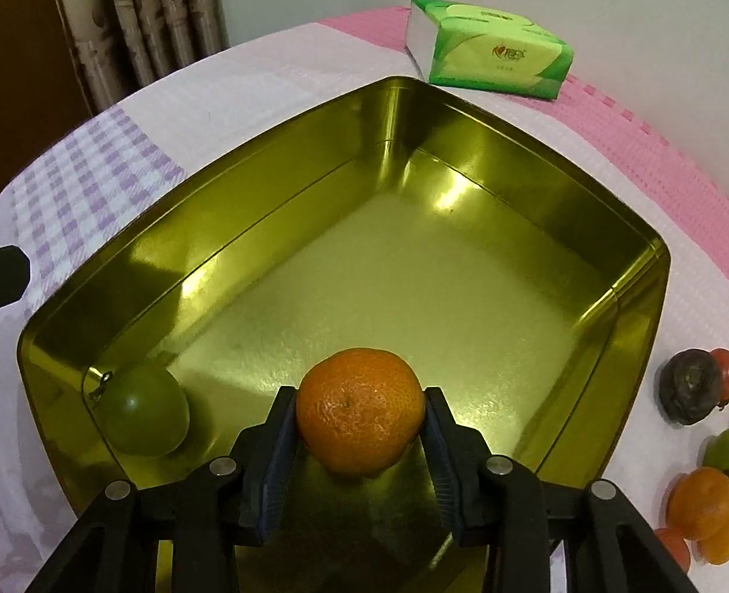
- Which of these is closer to the viewer: the spot at pixel <337, 497> or the spot at pixel <667, 330>?
= spot at pixel <337, 497>
- Estimate depth: the spot at pixel <114, 250>. (Unit: centimetres)
= 11.6
- What distance separates the spot at pixel <402, 436> from the spot at pixel <296, 539> in centimetres?
= 6.0
